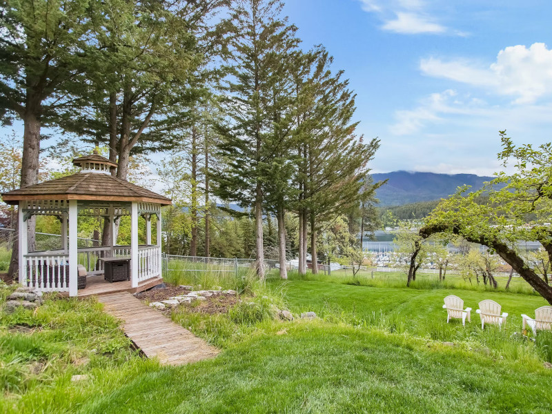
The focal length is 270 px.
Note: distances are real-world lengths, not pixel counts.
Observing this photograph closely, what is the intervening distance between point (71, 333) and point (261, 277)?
25.5ft

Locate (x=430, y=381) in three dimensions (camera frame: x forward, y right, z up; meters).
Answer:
(3.01, 1.72, -1.94)

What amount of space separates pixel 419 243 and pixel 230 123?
32.2 feet

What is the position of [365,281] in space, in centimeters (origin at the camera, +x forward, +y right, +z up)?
(1352, 446, -374)

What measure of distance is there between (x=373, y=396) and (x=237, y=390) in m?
1.33

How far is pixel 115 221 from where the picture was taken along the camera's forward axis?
11.6 metres

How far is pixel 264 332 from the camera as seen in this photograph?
4855 mm

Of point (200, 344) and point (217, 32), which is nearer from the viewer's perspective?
point (200, 344)

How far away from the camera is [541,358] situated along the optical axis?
4.42m

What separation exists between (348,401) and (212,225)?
20508 mm

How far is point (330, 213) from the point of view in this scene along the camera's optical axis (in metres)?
15.0

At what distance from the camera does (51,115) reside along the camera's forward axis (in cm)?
892

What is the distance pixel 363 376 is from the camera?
306cm

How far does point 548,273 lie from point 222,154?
1685 centimetres

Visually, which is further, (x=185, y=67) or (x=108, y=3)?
(x=185, y=67)

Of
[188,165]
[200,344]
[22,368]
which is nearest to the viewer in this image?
[22,368]

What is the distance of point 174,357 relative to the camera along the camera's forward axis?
12.2 feet

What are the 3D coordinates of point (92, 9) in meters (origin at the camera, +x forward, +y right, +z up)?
(7.00, -4.74, 5.11)

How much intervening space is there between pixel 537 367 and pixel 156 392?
15.4ft

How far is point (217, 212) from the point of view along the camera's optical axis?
19406 mm

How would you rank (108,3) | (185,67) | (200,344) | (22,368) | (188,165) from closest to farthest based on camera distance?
(22,368), (200,344), (108,3), (185,67), (188,165)

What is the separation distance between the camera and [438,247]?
14.1 m

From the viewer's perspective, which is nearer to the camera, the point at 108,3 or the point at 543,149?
the point at 543,149
